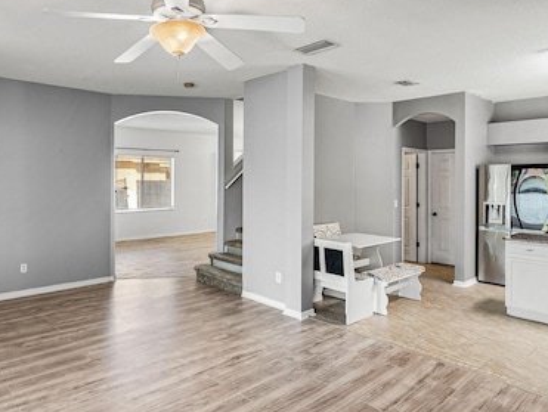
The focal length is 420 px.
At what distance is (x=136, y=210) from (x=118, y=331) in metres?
6.24

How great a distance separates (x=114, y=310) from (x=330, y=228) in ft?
9.45

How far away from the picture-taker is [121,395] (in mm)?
2790

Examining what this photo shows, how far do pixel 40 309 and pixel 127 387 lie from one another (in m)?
2.23

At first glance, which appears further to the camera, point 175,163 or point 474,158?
point 175,163

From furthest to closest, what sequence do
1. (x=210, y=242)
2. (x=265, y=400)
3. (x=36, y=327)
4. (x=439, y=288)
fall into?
(x=210, y=242), (x=439, y=288), (x=36, y=327), (x=265, y=400)

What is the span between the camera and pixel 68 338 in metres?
3.68

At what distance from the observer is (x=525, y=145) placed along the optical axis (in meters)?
6.76

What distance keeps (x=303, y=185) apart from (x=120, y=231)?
6.36m

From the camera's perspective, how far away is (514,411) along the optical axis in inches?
119

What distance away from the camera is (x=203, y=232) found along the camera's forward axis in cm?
1129

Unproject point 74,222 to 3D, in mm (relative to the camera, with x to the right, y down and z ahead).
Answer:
(-2760, 225, 5376)

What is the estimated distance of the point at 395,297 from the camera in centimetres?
566

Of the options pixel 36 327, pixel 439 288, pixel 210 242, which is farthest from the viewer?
pixel 210 242

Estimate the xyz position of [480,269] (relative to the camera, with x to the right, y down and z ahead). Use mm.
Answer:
(2895, 901, 6657)

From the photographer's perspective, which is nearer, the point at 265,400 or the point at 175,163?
the point at 265,400

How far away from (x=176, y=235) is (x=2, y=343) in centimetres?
721

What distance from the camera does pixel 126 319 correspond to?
169 inches

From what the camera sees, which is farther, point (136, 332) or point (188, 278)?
point (188, 278)

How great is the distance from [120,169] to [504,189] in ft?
24.7

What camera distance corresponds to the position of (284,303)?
4808 mm

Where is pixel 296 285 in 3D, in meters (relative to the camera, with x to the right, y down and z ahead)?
(0.19, 0.85, 4.63)

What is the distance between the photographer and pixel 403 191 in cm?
766
